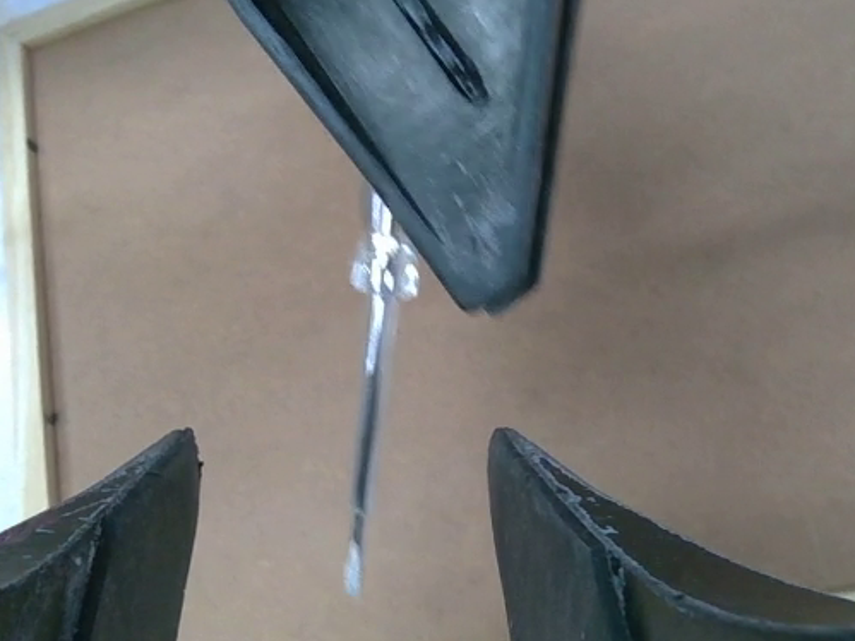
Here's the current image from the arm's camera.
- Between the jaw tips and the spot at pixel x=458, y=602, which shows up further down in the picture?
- the spot at pixel x=458, y=602
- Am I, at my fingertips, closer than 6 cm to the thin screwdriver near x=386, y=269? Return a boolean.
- true
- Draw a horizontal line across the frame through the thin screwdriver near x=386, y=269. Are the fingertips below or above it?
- below
